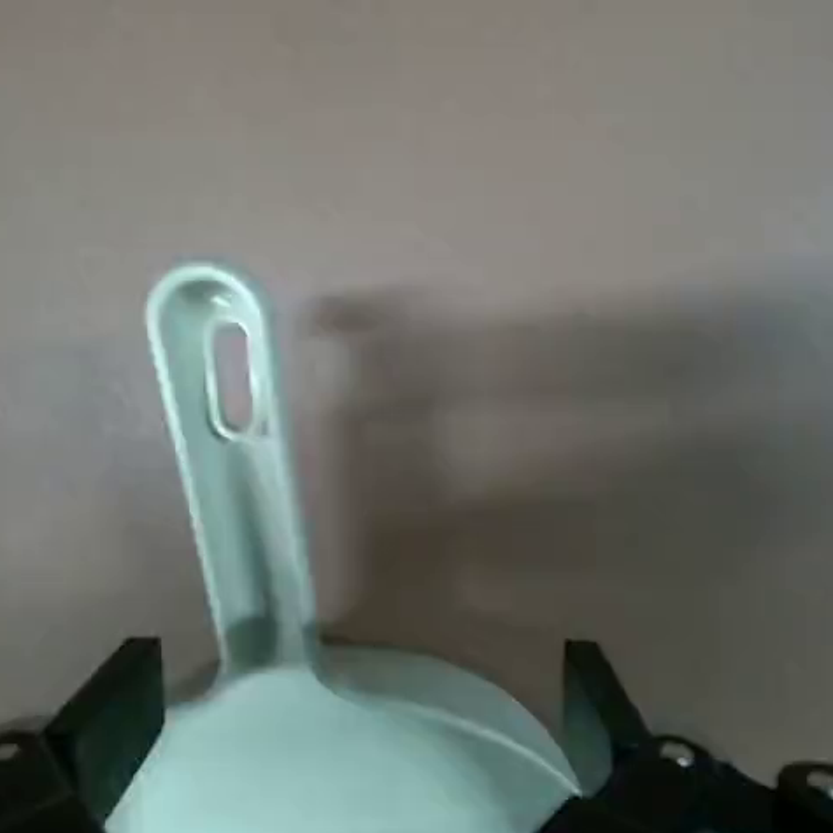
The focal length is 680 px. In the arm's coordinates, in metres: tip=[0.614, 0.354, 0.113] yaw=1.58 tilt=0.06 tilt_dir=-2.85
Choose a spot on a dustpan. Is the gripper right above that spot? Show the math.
Dustpan: pixel (313, 740)
Spot straight below the gripper: (391, 540)
Error right in the picture ~ -0.021 m
Error up in the picture ~ -0.048 m
Picture right, in the arm's axes = (cos(yaw), sin(yaw)) = (cos(1.58), sin(1.58)) = (-0.009, 1.000)
Picture up, in the arm's axes = (-sin(yaw), cos(yaw)) = (-1.000, -0.009)
Move = error right * picture right + error up * picture up = -0.021 * (-0.009, 1.000) + (-0.048) * (-1.000, -0.009) = (0.048, -0.021) m
Goal = tip + move = (0.614, 0.354) + (0.048, -0.021) = (0.662, 0.333) m
Length of the move = sqrt(0.048**2 + (-0.021)**2) = 0.052 m
Lined up (within 0.02 m)? 0.052 >= 0.02, so no
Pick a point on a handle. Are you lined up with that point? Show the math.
Handle: pixel (237, 481)
Spot straight below the gripper: (391, 540)
Error right in the picture ~ -0.041 m
Error up in the picture ~ 0.033 m
Picture right, in the arm's axes = (cos(yaw), sin(yaw)) = (cos(1.58), sin(1.58)) = (-0.009, 1.000)
Picture up, in the arm's axes = (-sin(yaw), cos(yaw)) = (-1.000, -0.009)
Move = error right * picture right + error up * picture up = -0.041 * (-0.009, 1.000) + 0.033 * (-1.000, -0.009) = (-0.033, -0.041) m
Goal = tip + move = (0.614, 0.354) + (-0.033, -0.041) = (0.581, 0.313) m
Length of the move = sqrt((-0.033)**2 + (-0.041)**2) = 0.053 m
Lined up (within 0.02 m)? 0.053 >= 0.02, so no
